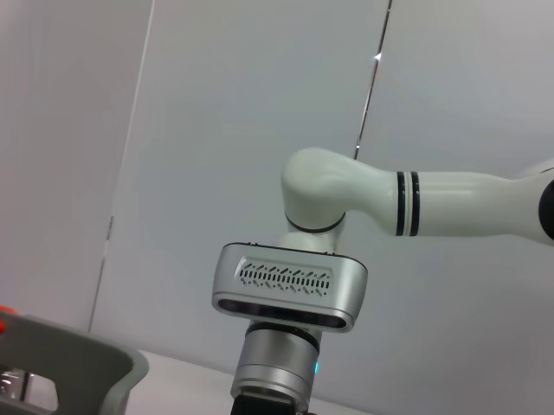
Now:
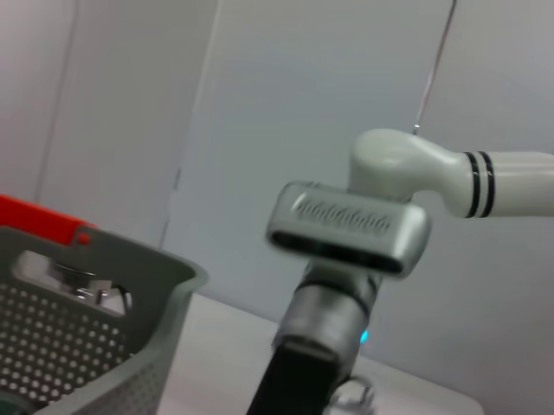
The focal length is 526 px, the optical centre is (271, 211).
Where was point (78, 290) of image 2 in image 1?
[3, 374]
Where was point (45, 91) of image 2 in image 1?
out of view
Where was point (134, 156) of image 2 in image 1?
[60, 210]
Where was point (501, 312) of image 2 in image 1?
[454, 338]
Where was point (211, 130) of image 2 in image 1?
[144, 173]
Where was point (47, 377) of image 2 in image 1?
out of view
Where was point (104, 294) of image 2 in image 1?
[31, 375]
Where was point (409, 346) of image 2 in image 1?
[367, 382]
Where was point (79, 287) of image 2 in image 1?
[2, 371]
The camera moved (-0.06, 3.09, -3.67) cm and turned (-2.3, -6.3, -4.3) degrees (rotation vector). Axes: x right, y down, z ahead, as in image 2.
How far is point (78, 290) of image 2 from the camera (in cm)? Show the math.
Same point in image 1: (3, 374)
Lens distortion: small
Corrected for the turn = (3, 374) rotated by (2.3, 6.3, 4.3) degrees = (65, 327)
Parallax in y = 327 - 290 = 37 px
Pixels from centre = 327 - 211 = 116 px
Depth = (focal length · move down - pixels from centre · move ahead) / parallax = (526 · 3.09 - 116 · (-3.67)) / 37 = (1625.34 - (-425.72)) / 37 = 2051.06 / 37 = 55.4 cm
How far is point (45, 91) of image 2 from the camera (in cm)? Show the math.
Same point in image 1: out of view, so can't triangulate
Depth ≈ 57.4 cm
